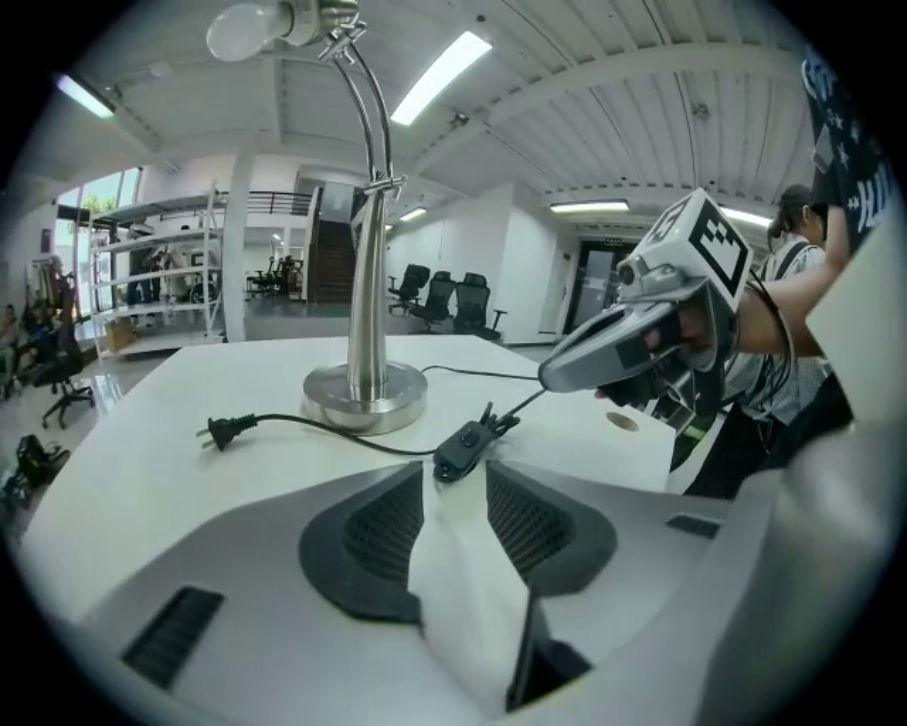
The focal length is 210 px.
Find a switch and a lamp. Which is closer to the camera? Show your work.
Switch: pixel (461, 451), depth ≈ 15.1 cm
Lamp: pixel (373, 282), depth ≈ 20.8 cm
Compare the depths: 15.1 < 20.8
Closer to the camera: switch
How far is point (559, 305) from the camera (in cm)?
433.1
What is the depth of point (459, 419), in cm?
25.4
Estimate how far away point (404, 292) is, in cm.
364.1
